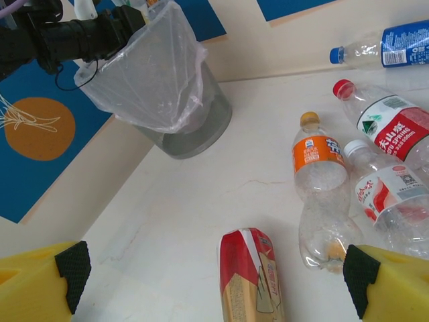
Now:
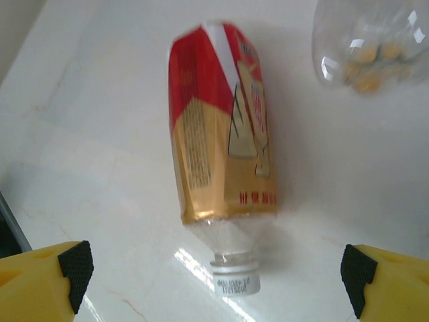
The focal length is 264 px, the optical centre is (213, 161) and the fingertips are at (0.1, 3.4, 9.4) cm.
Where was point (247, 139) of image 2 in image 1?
[266, 300]
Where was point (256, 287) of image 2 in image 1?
out of view
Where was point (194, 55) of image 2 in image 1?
[235, 248]
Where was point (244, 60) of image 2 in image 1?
[263, 250]
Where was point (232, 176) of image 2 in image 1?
out of view
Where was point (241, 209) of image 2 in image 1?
out of view
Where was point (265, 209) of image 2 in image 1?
out of view
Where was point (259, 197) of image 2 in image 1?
out of view
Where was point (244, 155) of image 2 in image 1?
[265, 312]
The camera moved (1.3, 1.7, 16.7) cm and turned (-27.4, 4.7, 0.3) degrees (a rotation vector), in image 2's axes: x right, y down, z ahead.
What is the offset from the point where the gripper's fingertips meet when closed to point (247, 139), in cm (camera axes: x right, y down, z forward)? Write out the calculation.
Same point in image 1: (266, 300)
Lens distortion: small, but there's too little parallax to triangulate reliably
Depth by eye ≈ 16.4 cm
Right of the camera = (x − centre x) × depth ÷ focal length = (247 − 213) × 16.4 ÷ 264 = 2.1 cm
Down from the camera = (y − centre y) × depth ÷ focal length = (139 − 161) × 16.4 ÷ 264 = -1.4 cm
From the fingertips = (right, down, depth) − fingertips = (2.1, -1.4, 16.4) − (0.1, 3.4, 9.4) = (2.0, -4.8, 7.0) cm
Would the fingertips close on that exact spot? no
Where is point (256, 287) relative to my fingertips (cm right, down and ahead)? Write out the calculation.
Same point in image 1: out of view, so can't triangulate
Depth by eye ≈ 16.0 cm
Right of the camera = (x − centre x) × depth ÷ focal length = (256 − 213) × 16.0 ÷ 264 = 2.6 cm
Down from the camera = (y − centre y) × depth ÷ focal length = (287 − 161) × 16.0 ÷ 264 = 7.6 cm
From the fingertips = (right, down, depth) − fingertips = (2.6, 7.6, 16.0) − (0.1, 3.4, 9.4) = (2.5, 4.2, 6.6) cm
Would the fingertips close on that exact spot? no
